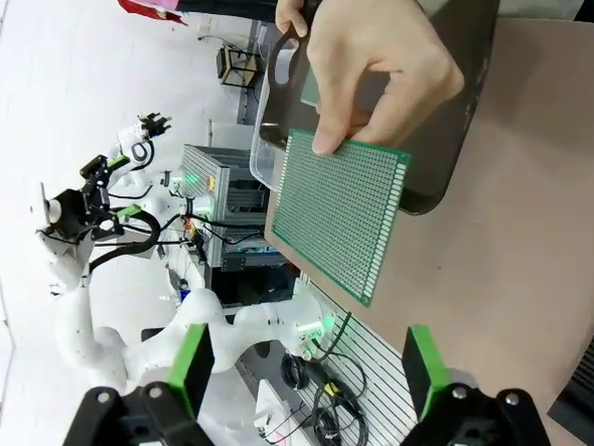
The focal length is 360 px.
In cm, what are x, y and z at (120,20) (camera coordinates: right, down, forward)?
(-138.4, -158.8, 227.6)

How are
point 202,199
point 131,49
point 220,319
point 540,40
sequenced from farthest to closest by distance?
point 131,49 > point 202,199 > point 220,319 > point 540,40

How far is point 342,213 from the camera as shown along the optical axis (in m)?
0.221

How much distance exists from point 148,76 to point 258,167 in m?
2.228

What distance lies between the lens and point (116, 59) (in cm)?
237.1

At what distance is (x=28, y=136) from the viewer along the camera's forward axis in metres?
2.182

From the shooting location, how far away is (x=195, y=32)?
2.648m

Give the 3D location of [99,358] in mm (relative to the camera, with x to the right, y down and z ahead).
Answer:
(-518, 351, 797)

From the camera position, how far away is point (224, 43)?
110.24 inches

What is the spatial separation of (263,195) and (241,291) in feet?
2.327

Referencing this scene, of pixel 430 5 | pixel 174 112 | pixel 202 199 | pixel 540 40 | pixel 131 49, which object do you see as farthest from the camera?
pixel 174 112

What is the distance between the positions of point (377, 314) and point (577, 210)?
42.4 cm

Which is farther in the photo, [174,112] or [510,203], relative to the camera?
[174,112]

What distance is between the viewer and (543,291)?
392 millimetres

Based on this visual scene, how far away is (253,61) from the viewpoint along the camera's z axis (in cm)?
302.2

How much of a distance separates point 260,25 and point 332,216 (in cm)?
329.6

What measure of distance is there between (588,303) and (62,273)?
837 mm

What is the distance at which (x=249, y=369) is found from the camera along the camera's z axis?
10.756 ft

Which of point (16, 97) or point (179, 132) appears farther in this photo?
point (179, 132)

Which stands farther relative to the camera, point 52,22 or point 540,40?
point 52,22

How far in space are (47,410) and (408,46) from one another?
10.805ft

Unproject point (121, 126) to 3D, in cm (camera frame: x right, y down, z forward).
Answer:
(-140.1, -77.5, 257.8)

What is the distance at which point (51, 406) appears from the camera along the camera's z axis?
220.1 centimetres
